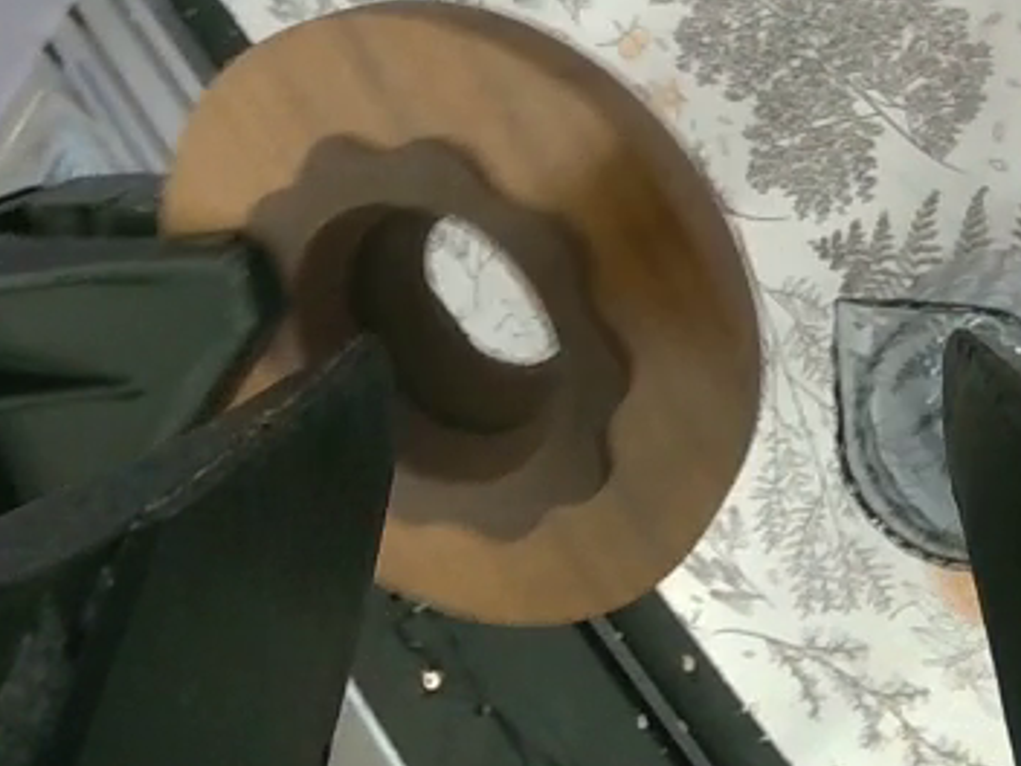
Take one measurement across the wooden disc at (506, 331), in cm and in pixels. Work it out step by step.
True size ≈ 9.3 cm
Edges: (282, 35), (678, 558)
Size in pixels = √((678 − 282)² + (558 − 35)²) = 656 px
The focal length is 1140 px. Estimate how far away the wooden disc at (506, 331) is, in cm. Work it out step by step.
Depth = focal length × true size ÷ size in pixels = 1140 × 9.3 ÷ 656 = 16.2 cm
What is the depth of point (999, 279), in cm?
41.2
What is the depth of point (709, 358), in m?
0.15
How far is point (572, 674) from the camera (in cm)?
49.0
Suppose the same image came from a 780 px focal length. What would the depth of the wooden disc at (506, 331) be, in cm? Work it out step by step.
Depth = focal length × true size ÷ size in pixels = 780 × 9.3 ÷ 656 = 11.1 cm
